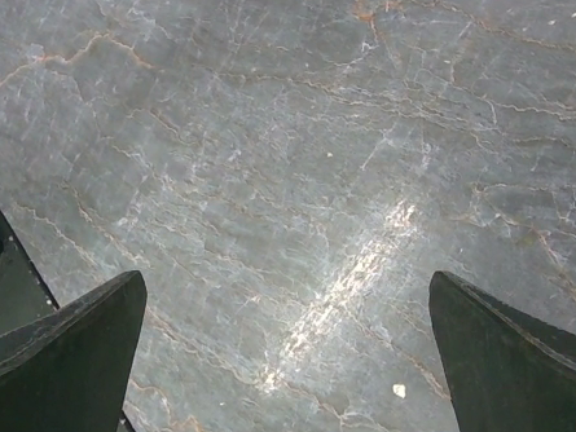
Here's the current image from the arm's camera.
### How far back from the lens is the point at (x=378, y=144)? (in metres) Round it.
0.29 m

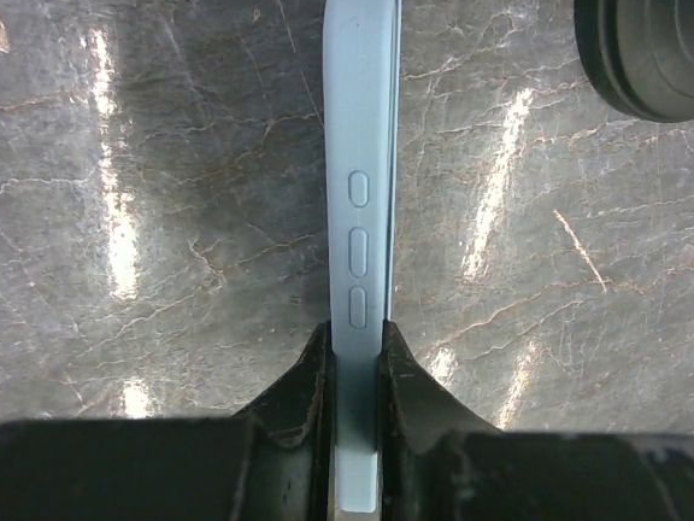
### How far back from the lens is the point at (x=465, y=59)? (in metres) Round it.
0.16 m

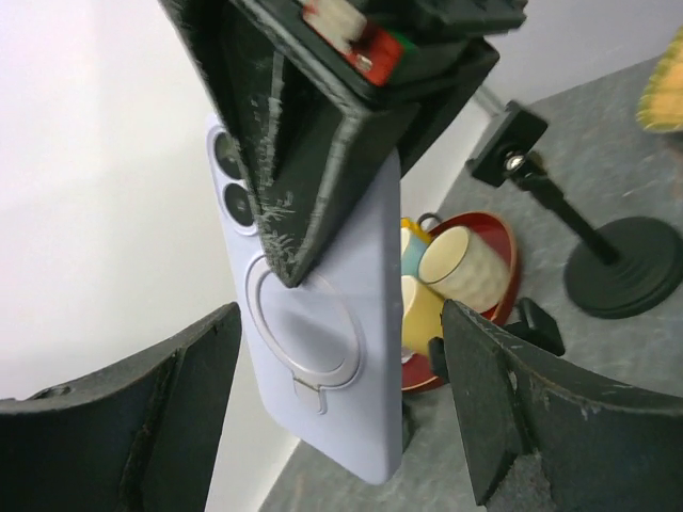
### How far back from the lens is the point at (x=61, y=267)? (in metres) Round it.
0.63 m

